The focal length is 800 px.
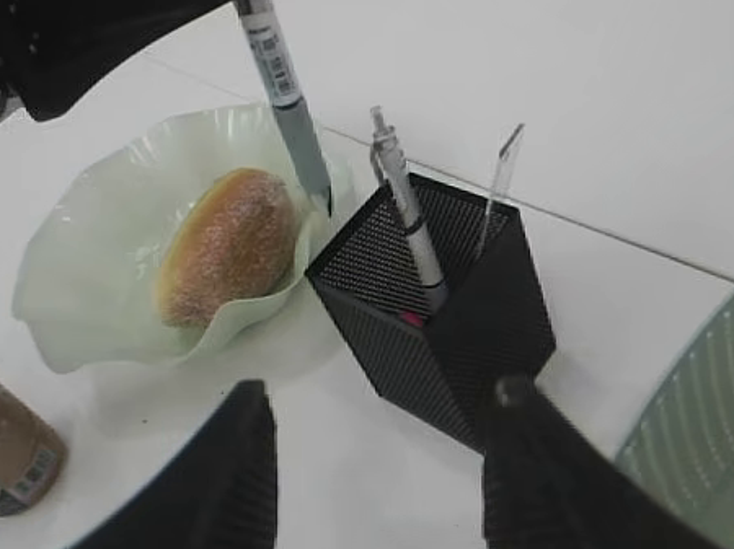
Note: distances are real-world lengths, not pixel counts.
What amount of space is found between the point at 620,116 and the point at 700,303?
0.507ft

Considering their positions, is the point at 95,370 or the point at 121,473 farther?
the point at 95,370

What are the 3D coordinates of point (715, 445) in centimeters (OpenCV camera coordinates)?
(14.3, 7.0, 33.2)

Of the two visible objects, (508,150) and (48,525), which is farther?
(48,525)

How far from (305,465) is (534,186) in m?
0.218

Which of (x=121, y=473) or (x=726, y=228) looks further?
(x=121, y=473)

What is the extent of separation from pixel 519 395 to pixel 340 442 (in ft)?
1.074

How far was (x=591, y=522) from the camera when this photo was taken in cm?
8.0

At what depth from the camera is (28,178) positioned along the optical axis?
0.704 m

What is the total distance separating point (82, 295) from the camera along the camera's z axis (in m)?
0.535

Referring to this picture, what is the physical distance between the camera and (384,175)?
37.2 cm

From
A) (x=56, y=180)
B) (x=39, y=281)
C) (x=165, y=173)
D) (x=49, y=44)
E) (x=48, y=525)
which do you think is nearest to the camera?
(x=49, y=44)

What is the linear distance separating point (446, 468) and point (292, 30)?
460mm

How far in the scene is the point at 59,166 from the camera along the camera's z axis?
0.699m

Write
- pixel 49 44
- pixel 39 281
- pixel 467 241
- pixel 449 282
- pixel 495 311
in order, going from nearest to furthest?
pixel 49 44 → pixel 495 311 → pixel 467 241 → pixel 449 282 → pixel 39 281

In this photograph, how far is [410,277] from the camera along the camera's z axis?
0.414 m

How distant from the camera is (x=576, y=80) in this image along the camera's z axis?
0.544 metres

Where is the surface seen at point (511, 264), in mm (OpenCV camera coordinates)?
(63, -4, 350)

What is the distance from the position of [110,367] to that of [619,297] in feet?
1.039

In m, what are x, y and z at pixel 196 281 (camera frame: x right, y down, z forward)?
(-0.099, 0.004, 0.470)

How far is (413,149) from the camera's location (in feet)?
1.826

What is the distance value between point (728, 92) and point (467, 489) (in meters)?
0.296

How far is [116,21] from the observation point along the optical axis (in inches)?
9.37
